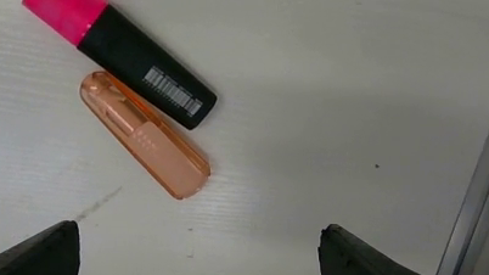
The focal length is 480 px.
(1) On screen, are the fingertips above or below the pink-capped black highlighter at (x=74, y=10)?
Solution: below
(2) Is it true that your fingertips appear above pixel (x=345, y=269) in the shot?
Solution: yes
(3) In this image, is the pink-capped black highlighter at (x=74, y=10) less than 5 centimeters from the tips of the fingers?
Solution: no
